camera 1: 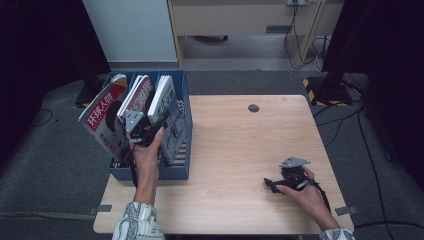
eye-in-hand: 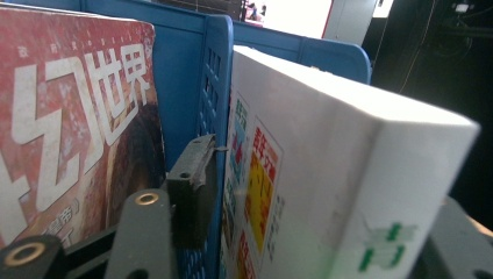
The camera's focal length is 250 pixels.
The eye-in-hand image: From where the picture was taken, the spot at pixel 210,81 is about 16.1 cm away.
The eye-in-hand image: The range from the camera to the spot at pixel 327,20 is 178.0 cm.
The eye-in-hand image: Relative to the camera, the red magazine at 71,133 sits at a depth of 8.5 cm.
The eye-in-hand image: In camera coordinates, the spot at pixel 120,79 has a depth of 13.3 cm.
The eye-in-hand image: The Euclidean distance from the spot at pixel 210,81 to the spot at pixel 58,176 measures 10.2 cm.
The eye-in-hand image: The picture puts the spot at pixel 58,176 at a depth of 7.9 cm.
